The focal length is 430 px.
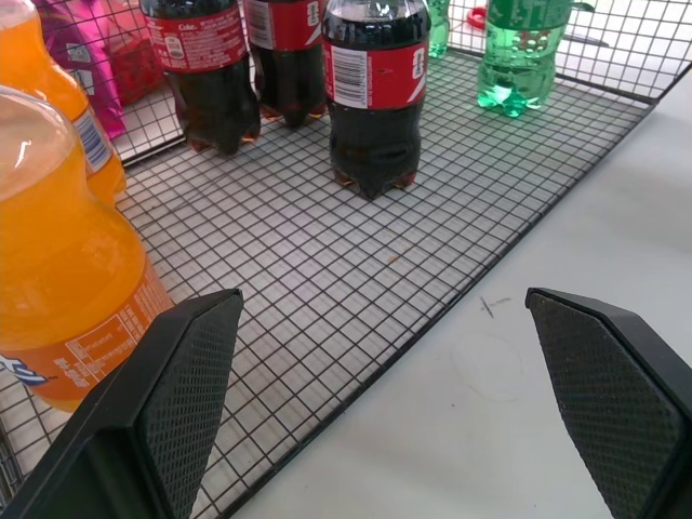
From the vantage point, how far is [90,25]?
33.6cm

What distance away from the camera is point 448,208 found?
27.8 centimetres

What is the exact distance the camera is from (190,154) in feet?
1.108

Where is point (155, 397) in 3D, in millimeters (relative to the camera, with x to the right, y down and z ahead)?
(-28, 20, 62)

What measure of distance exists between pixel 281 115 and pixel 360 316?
0.671ft

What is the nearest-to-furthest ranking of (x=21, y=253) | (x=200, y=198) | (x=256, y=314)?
(x=21, y=253), (x=256, y=314), (x=200, y=198)

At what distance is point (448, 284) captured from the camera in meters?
0.232

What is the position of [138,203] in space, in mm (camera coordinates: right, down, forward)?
(-144, -41, 298)

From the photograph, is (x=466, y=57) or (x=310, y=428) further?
(x=466, y=57)

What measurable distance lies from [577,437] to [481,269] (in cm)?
16.2

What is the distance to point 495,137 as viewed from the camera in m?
0.337

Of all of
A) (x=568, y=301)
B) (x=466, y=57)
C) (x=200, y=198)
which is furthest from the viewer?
(x=466, y=57)

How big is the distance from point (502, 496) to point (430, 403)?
0.044 m

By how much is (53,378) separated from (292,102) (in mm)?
262

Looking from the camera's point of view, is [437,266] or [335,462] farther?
[437,266]

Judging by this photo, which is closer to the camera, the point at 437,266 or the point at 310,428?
the point at 310,428

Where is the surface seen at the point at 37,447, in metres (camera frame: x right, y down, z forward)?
(-0.134, 0.080, 0.184)

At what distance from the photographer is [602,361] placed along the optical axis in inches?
2.91

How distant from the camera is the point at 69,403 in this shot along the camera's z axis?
16.3 centimetres

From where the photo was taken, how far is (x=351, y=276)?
242mm

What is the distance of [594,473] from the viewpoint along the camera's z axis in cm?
7.8

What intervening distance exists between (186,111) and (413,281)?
0.648ft

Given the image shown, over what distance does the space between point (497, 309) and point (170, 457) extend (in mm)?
188
